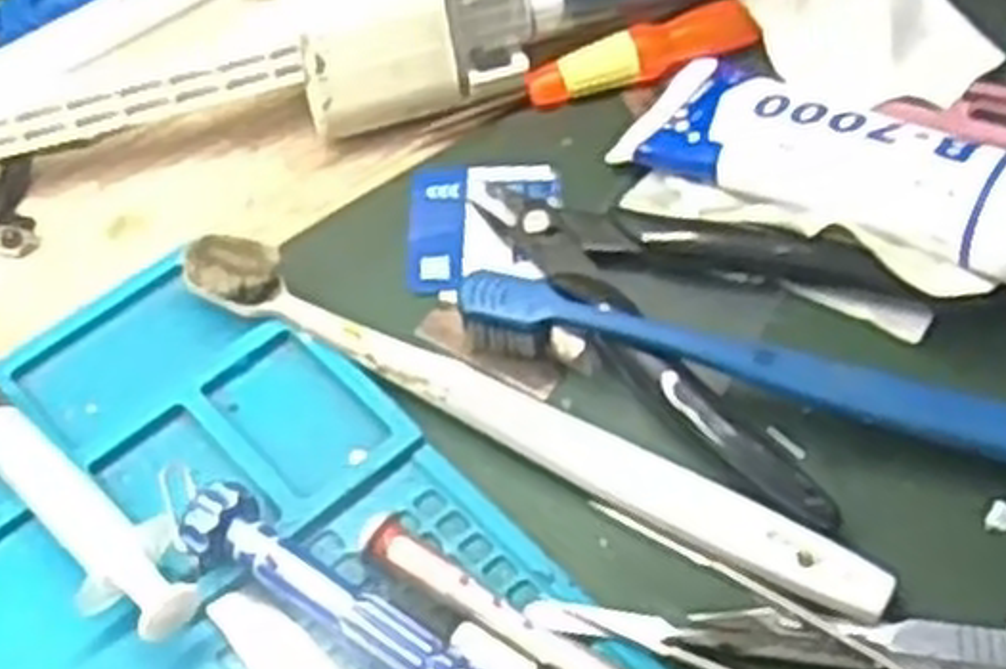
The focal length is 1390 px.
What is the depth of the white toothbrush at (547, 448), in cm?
32.0
